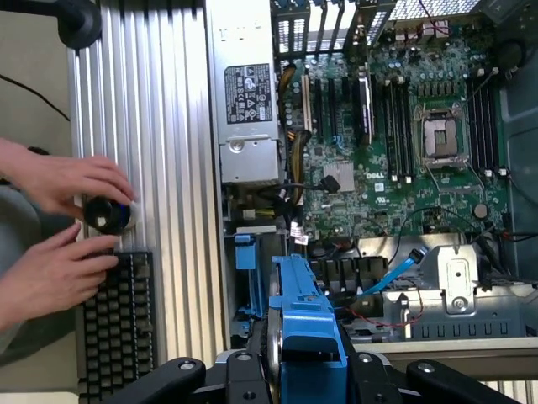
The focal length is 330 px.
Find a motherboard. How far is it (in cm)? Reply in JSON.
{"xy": [404, 144], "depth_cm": 49.5}
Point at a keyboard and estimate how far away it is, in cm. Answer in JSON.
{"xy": [118, 321], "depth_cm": 51.2}
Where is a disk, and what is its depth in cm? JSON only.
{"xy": [304, 316], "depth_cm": 10.8}
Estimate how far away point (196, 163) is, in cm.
54.3
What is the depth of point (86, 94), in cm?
55.7
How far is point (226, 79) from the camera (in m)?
0.37
